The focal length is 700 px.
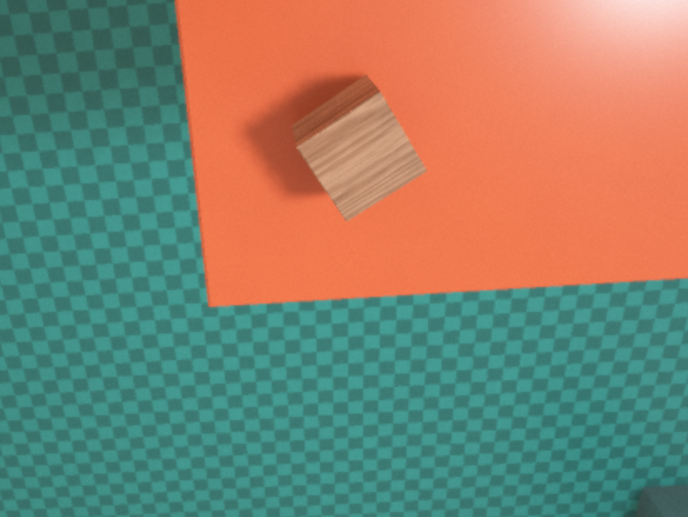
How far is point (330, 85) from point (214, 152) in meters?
0.084

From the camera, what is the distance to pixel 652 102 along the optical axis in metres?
0.470

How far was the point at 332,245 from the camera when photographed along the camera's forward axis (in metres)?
0.483

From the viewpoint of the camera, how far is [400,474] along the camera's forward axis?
1793 millimetres

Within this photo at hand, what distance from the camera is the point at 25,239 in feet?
4.657

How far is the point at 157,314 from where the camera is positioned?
60.16 inches

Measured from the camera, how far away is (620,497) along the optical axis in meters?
1.902

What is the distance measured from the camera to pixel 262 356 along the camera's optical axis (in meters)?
1.604

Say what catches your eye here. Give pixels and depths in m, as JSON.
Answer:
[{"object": "cube", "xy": [357, 149], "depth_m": 0.402}]

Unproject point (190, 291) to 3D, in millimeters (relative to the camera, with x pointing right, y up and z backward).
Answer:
(-343, -71, -1515)

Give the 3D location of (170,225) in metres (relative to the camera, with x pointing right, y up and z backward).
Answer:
(-0.370, 0.070, -1.449)

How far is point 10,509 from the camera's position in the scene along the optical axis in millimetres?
1706
